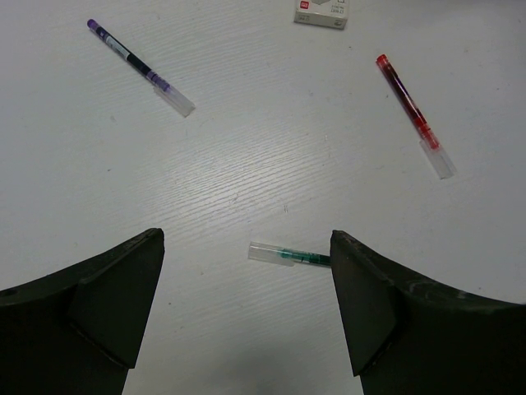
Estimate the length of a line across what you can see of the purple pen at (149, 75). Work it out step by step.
Actual size ≈ 14.3 cm
Edges: (87, 22), (191, 112)
Size in the image = √((191 - 87)² + (112 - 22)²) = 138 px
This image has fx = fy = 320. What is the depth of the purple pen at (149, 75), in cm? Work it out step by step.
Distance = focal length × actual size / size in the image = 320 × 14.3 / 138 = 33.2 cm
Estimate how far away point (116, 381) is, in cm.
10.2
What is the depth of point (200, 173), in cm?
31.1
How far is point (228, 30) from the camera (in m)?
0.339
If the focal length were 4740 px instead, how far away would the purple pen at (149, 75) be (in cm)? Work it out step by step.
Distance = focal length × actual size / size in the image = 4740 × 14.3 / 138 = 491.2 cm
